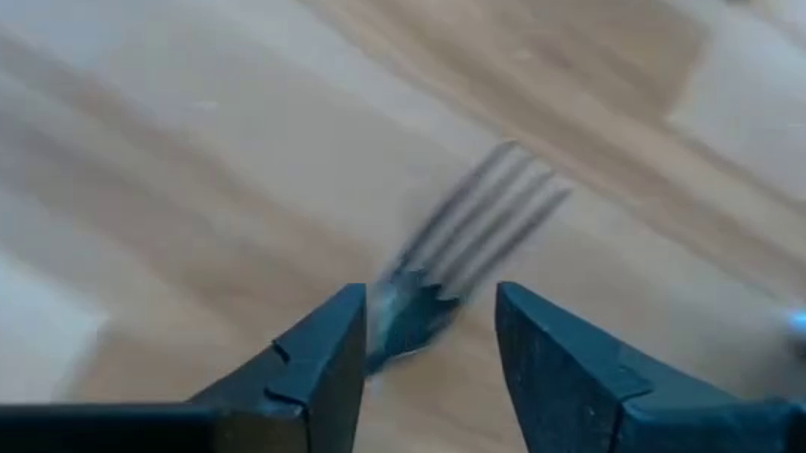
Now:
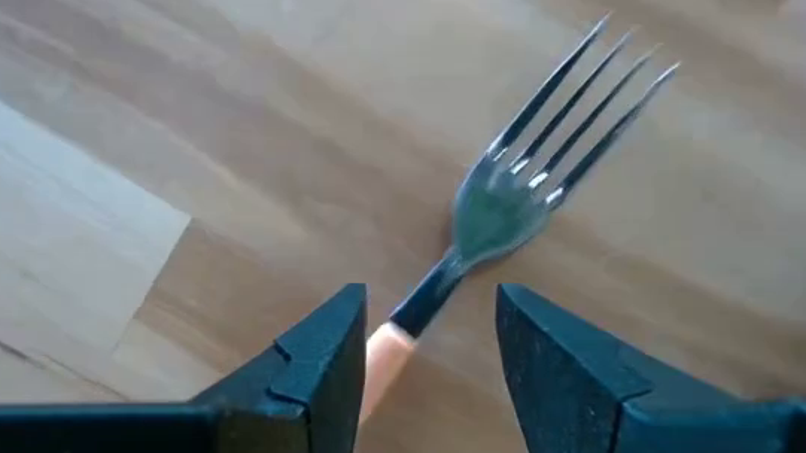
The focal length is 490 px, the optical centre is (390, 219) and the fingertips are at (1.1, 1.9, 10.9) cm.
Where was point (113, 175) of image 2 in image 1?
[19, 275]
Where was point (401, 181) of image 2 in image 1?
[316, 277]
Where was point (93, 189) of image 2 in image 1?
out of view
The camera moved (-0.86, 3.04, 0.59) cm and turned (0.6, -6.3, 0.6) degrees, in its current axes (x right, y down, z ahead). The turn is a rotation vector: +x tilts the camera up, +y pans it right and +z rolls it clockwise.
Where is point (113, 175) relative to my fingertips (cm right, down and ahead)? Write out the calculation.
Match in image 1: (19, 275)
Lens distortion: small
With the camera's turn undone = (19, 275) rotated by (-0.6, 6.3, -0.6) degrees = (98, 279)
Disparity in y = 279 - 175 = 104 px
Pixels from centre = 279 - 219 = 60 px
Depth = (focal length * move down - pixels from centre * move ahead) / disparity = (490 * 3.04 - 60 * 0.59) / 104 = (1489.6 - 35.4) / 104 = 1454.2 / 104 = 14.0 cm
Right of the camera = (x - centre x) * depth / focal length = (113 - 390) * 14.0 / 490 = -7.9 cm
Down from the camera = (y - centre y) * depth / focal length = (175 - 219) * 14.0 / 490 = -1.3 cm
From the fingertips = (right, down, depth) - fingertips = (-7.9, -1.3, 14.0) - (1.1, 1.9, 10.9) = (-9.0, -3.2, 3.1) cm
Between the fingers? no
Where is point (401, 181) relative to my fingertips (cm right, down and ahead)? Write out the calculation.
Match in image 1: (316, 277)
Lens distortion: small
With the camera's turn undone = (316, 277) rotated by (-0.6, 6.3, -0.6) degrees = (371, 282)
Disparity in y = 282 - 181 = 101 px
Pixels from centre = 282 - 219 = 63 px
Depth = (focal length * move down - pixels from centre * move ahead) / disparity = (490 * 3.04 - 63 * 0.59) / 101 = (1489.6 - 37.17) / 101 = 1452.43 / 101 = 14.4 cm
Right of the camera = (x - centre x) * depth / focal length = (401 - 390) * 14.4 / 490 = 0.3 cm
Down from the camera = (y - centre y) * depth / focal length = (181 - 219) * 14.4 / 490 = -1.1 cm
From the fingertips = (right, down, depth) - fingertips = (0.3, -1.1, 14.4) - (1.1, 1.9, 10.9) = (-0.8, -3.0, 3.5) cm
Between the fingers? no
